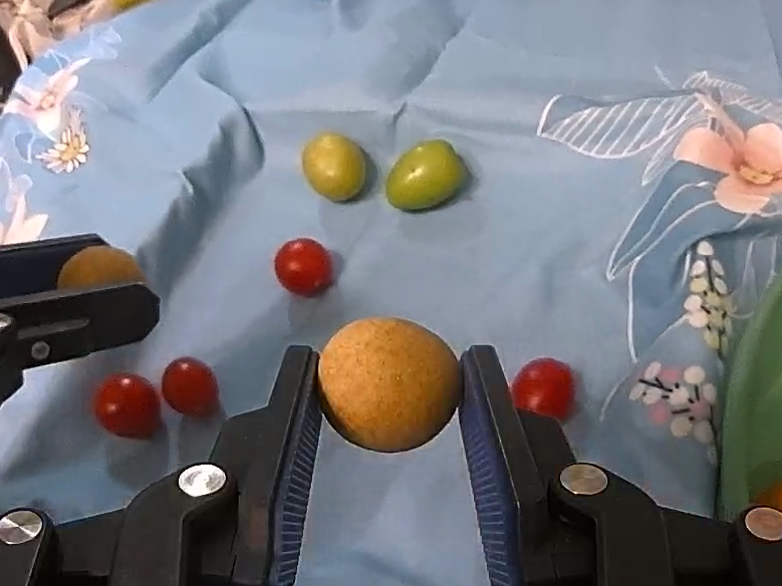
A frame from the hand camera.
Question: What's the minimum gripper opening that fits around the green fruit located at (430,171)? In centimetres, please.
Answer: Looks like 4.4 cm.

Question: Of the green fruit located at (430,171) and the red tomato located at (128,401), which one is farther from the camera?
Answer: My answer is the green fruit.

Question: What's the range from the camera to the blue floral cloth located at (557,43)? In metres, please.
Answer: Close to 0.428 m.

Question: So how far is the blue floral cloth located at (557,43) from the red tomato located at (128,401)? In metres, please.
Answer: About 0.362 m apart.

